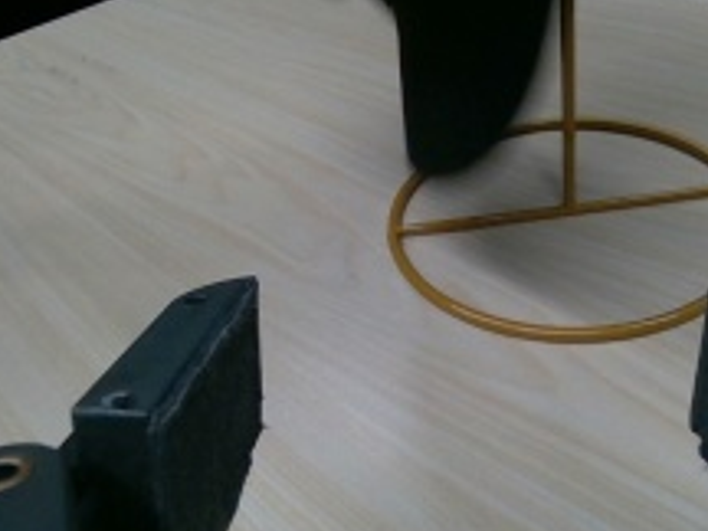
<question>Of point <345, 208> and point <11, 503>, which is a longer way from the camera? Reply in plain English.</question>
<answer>point <345, 208></answer>
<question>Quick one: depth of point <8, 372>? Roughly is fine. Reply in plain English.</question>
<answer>I'd say 30 centimeters.</answer>
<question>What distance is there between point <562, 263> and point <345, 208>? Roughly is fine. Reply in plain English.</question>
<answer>It's about 11 centimeters.</answer>
